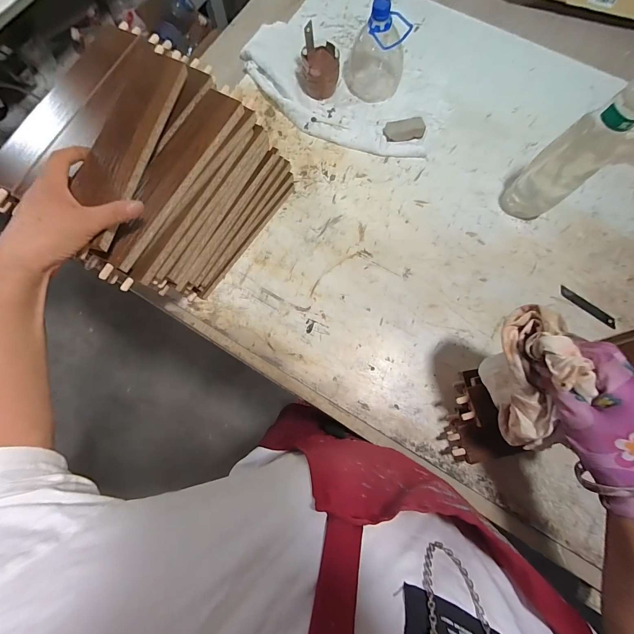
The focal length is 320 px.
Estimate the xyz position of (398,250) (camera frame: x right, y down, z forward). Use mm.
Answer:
(143, -116, 555)

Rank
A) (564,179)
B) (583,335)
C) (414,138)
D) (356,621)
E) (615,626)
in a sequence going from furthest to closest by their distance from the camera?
(414,138) → (583,335) → (564,179) → (615,626) → (356,621)

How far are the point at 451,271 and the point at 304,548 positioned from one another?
0.469 metres

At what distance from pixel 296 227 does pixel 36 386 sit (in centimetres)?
41.8

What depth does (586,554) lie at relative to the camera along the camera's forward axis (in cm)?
44.5

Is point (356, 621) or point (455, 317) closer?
point (356, 621)

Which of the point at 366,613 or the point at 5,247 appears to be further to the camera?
the point at 5,247

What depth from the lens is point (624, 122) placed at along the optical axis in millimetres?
380

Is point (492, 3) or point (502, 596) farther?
point (492, 3)

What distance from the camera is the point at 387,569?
207 millimetres

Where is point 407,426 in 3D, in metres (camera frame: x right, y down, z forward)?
(0.138, 0.167, 0.484)

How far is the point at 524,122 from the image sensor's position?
618mm

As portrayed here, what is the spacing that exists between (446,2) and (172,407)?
1.623m

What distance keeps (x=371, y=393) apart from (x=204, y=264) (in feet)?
1.065

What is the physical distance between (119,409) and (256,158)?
1394 millimetres

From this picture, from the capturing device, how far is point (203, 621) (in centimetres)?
15.7

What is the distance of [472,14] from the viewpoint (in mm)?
685

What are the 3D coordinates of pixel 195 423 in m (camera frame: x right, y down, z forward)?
(-0.542, 0.477, 1.415)

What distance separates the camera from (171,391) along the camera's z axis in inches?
56.68

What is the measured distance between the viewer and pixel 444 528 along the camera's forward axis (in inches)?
10.33

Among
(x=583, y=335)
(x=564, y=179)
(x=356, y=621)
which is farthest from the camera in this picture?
(x=583, y=335)

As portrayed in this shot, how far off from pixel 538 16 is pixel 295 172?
63.5 cm

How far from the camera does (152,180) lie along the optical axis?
15.00 inches
